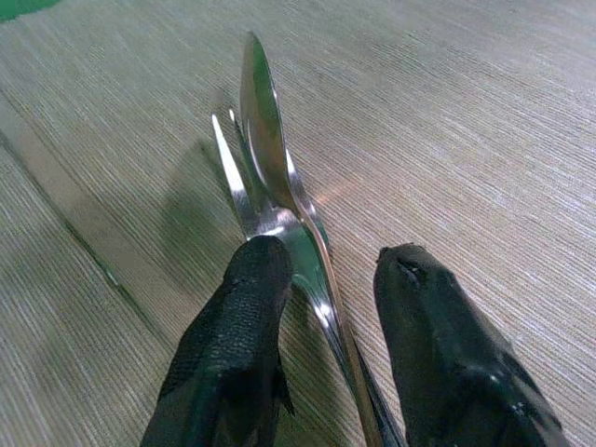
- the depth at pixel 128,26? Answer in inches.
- In camera coordinates, pixel 128,26 has a depth of 7.9 in.
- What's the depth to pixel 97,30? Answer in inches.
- From the lens, pixel 97,30 is about 7.9 in away.
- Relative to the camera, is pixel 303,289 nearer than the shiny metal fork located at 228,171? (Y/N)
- Y
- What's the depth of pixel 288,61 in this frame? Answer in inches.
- Seen from the camera, pixel 288,61 lies at a depth of 7.2 in.
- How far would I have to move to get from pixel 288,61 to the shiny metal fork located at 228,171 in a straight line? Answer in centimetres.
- The 3D distance between pixel 288,61 and the shiny metal fork located at 228,171 comes to 7.0 cm.
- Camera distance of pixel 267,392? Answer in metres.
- From where the picture was taken, pixel 267,392 is about 0.066 m away.
